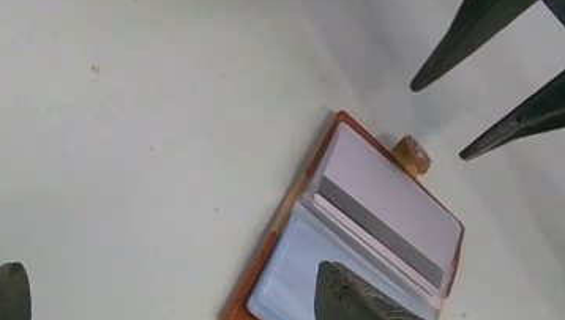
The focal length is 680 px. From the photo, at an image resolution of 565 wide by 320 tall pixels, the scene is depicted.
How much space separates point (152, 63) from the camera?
0.34 meters

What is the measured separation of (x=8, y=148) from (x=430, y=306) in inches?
8.70

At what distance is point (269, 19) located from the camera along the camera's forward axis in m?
0.41

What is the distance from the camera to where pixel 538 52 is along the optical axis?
584 millimetres

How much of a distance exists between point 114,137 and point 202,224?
0.06 meters

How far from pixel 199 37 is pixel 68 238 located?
0.479 feet

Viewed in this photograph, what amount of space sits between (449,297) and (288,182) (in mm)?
112

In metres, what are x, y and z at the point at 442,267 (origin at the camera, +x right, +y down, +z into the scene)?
(0.083, 0.057, 0.373)

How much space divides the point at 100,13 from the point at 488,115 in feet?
0.94

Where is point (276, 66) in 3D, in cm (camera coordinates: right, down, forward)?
(-0.5, -5.2, 39.1)

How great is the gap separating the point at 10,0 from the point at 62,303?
0.15m

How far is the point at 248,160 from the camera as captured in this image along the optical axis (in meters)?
0.34

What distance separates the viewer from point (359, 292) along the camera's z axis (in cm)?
12.3

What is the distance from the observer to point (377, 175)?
0.38m

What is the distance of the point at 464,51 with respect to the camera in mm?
378

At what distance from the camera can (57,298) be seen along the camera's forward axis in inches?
9.85

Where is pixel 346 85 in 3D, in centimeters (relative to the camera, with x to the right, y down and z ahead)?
(3.6, -4.4, 42.0)

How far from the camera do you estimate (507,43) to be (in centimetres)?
56.2
